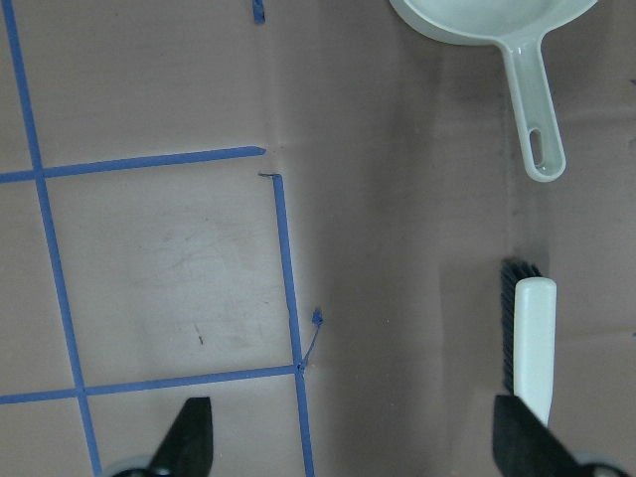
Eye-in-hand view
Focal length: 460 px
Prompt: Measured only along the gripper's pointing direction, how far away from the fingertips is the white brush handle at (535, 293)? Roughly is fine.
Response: ~0.28 meters.

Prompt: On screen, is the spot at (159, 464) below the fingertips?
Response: Yes.

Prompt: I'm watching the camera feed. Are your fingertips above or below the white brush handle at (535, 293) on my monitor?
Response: Below.

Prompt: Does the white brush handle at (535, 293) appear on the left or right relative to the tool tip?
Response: Right.

